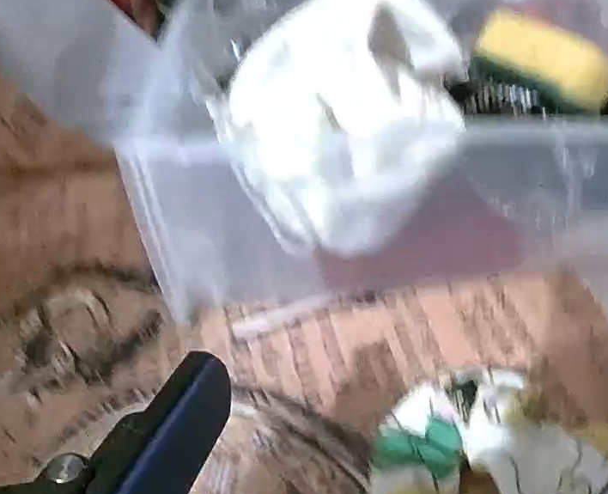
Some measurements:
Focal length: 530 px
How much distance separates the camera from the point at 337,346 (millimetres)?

It's roughly 179 millimetres from the lens.

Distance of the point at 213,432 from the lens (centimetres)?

I'd say 10.5 centimetres.

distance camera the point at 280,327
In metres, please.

Close to 0.185 metres.

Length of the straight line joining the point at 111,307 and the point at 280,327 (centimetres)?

The distance is about 6.7 centimetres.

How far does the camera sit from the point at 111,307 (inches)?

Close to 7.6 inches.

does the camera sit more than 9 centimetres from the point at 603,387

Yes.

